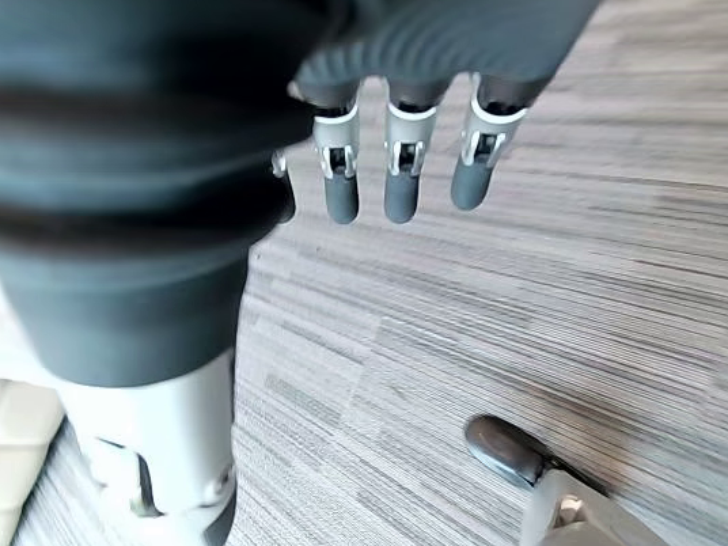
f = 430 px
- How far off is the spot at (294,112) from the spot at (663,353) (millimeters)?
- Around 618 millimeters.
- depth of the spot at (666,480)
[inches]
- Around 20 inches.
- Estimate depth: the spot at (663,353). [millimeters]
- Around 548 millimeters.
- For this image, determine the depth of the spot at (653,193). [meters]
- Around 0.61 meters.
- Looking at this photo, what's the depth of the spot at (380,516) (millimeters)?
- Around 627 millimeters.
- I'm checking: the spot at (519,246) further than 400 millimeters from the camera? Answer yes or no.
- Yes.
